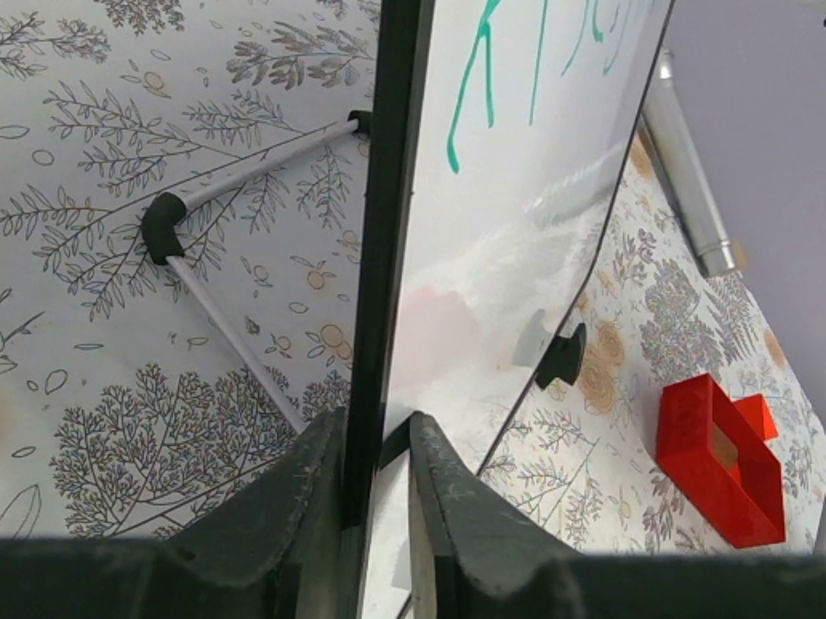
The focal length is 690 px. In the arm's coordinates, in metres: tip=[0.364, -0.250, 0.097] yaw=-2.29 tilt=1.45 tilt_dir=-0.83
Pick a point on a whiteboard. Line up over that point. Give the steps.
Whiteboard: pixel (546, 16)
Going straight down, the gripper lands at: (186, 516)
Offset right in the image ≈ -0.010 m (measured parallel to the ground, though from here the point appears right of the landing spot)
Offset up in the image ≈ 0.064 m
Image right, in the arm's axes = (cos(yaw), sin(yaw)) = (cos(-2.29), sin(-2.29)) = (-0.659, -0.752)
Image up, in the arm's axes = (-sin(yaw), cos(yaw)) = (0.752, -0.659)
Move = offset right × image right + offset up × image up = -0.010 × (-0.659, -0.752) + 0.064 × (0.752, -0.659) = (0.055, -0.035) m
Goal = tip + move = (0.364, -0.250) + (0.055, -0.035) = (0.419, -0.285) m
Length of the move = √(0.055² + (-0.035)²) = 0.065 m
Already lined up (within 0.02 m)? 0.065 ≥ 0.02, so no
